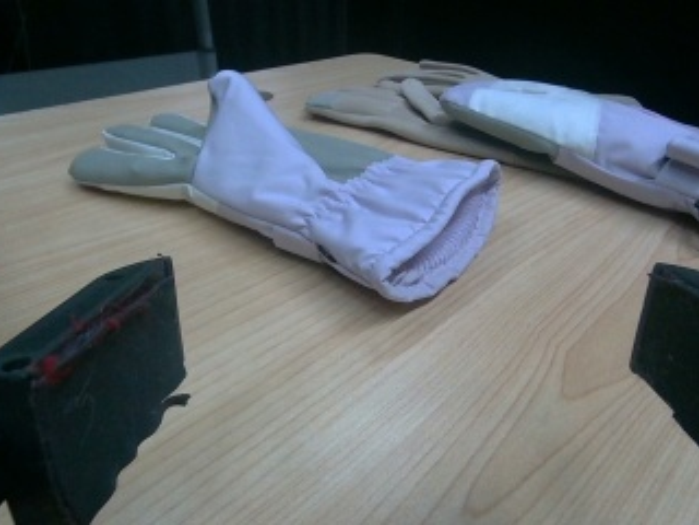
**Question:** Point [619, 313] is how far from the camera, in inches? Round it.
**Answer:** about 8 inches

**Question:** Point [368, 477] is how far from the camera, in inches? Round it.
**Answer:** about 5 inches

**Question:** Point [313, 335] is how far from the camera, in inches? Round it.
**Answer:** about 7 inches

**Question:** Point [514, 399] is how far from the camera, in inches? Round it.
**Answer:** about 6 inches

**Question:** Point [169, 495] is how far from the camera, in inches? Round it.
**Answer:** about 5 inches

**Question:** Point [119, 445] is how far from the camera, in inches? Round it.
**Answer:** about 3 inches

